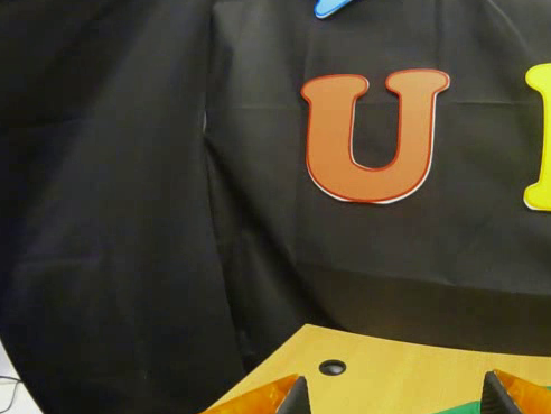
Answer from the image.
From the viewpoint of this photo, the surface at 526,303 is 47.3 cm away.
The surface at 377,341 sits 66.2 cm from the camera.
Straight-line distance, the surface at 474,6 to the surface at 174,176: 73.0 cm.
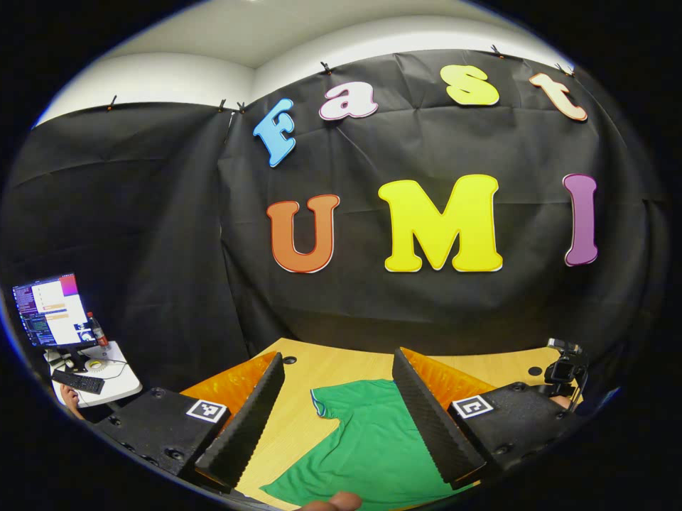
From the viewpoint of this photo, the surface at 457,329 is 56.7 cm away.
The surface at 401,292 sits 61.9 cm from the camera.
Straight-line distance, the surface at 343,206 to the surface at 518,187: 52.1 cm.
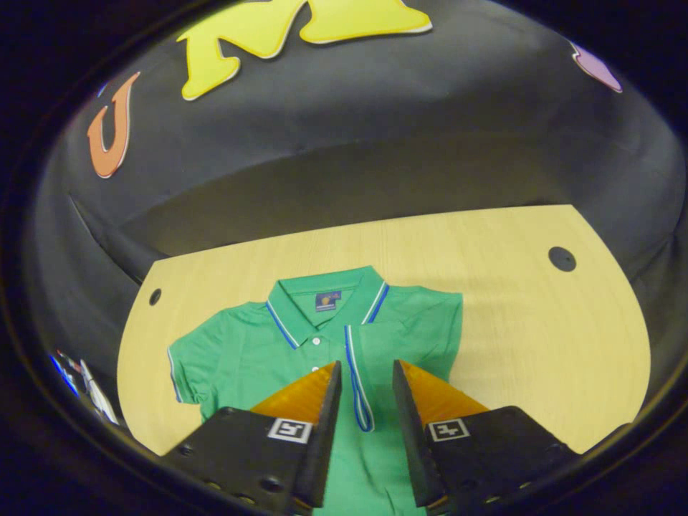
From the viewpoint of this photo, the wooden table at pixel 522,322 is 20.4 cm away.
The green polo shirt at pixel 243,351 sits 26.3 cm from the camera.
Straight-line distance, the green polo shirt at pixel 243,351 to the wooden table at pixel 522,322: 36.1 cm.
